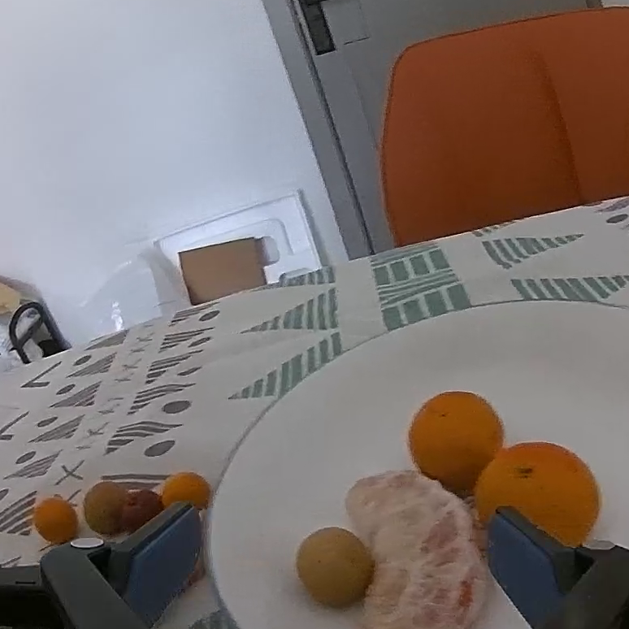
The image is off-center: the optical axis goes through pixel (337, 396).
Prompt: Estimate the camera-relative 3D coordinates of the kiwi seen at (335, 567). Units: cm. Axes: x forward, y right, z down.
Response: (19.7, -0.2, 6.7)

